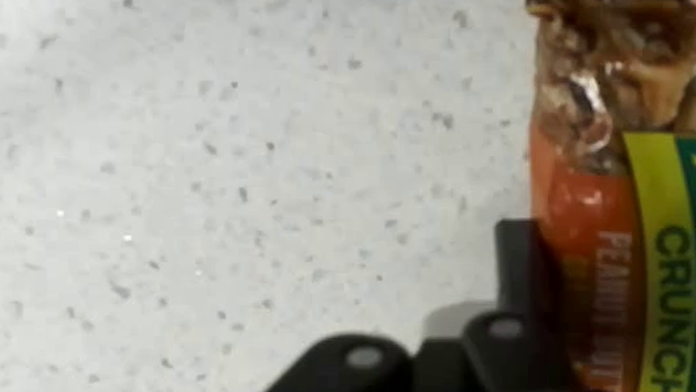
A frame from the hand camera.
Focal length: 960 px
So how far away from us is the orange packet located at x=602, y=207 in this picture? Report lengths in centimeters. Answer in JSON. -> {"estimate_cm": 14}
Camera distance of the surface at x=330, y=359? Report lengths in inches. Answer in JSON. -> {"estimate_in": 5}
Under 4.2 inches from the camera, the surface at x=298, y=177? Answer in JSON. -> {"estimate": false}
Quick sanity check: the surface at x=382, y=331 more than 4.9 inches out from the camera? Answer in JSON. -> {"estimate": true}
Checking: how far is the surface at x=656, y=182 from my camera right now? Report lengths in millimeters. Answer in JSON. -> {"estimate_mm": 140}
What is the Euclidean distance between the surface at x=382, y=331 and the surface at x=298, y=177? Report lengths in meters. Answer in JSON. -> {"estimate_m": 0.04}
